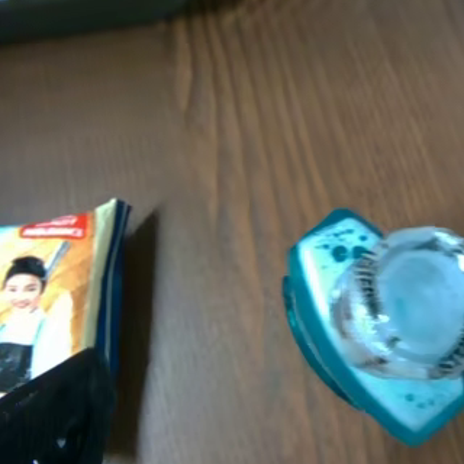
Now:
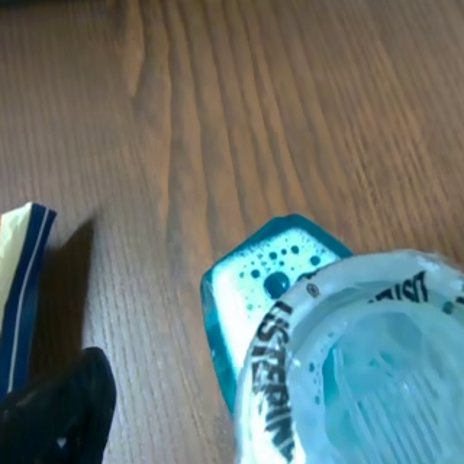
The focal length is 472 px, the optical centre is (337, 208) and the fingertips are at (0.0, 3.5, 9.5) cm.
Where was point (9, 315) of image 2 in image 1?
[104, 287]
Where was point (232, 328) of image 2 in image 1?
[312, 280]
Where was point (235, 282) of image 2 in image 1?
[313, 251]
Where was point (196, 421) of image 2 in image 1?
[245, 372]
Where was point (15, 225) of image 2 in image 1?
[106, 216]
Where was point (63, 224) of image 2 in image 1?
[133, 216]
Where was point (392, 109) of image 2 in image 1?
[399, 120]
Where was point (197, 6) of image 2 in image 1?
[235, 32]
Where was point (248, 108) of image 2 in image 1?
[280, 120]
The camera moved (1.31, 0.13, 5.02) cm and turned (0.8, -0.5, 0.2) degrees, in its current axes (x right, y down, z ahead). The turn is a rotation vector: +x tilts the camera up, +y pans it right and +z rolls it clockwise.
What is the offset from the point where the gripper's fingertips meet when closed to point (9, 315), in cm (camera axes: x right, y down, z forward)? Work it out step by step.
Same point in image 1: (104, 287)
Lens distortion: small
Without the rotation = (104, 287) rotated by (-0.8, 0.5, -0.2) degrees = (109, 294)
Parallax in x = 109 - 9 = 100 px
Pixels from centre = 109 - 337 = -228 px
Depth = (focal length * move right - pixels from centre * move ahead) / parallax = (472 * 1.31 - (-228) * 5.02) / 100 = (618.32 - (-1144.56)) / 100 = 1762.88 / 100 = 17.6 cm
Right of the camera ~ -12.4 cm
Down from the camera ~ 4.0 cm
Offset = (right, down, depth) - fingertips = (-12.4, 4.0, 17.6) - (0.0, 3.5, 9.5) = (-12.4, 0.5, 8.1) cm
Would closing now pinch that exact spot? no
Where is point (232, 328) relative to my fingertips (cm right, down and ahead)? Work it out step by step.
Same point in image 1: (312, 280)
Lens distortion: small
Without the rotation = (312, 280) rotated by (-0.8, 0.5, -0.2) degrees = (316, 287)
Parallax in x = 316 - 232 = 84 px
Pixels from centre = 316 - 337 = -21 px
Depth = (focal length * move right - pixels from centre * move ahead) / parallax = (472 * 1.31 - (-21) * 5.02) / 84 = (618.32 - (-105.42)) / 84 = 723.74 / 84 = 8.6 cm
Right of the camera = (x - centre x) * depth / focal length = (232 - 337) * 8.6 / 472 = -1.9 cm
Down from the camera = (y - centre y) * depth / focal length = (328 - 208) * 8.6 / 472 = 2.2 cm
Offset = (right, down, depth) - fingertips = (-1.9, 2.2, 8.6) - (0.0, 3.5, 9.5) = (-1.9, -1.3, -0.9) cm
Would closing now pinch that exact spot? maybe
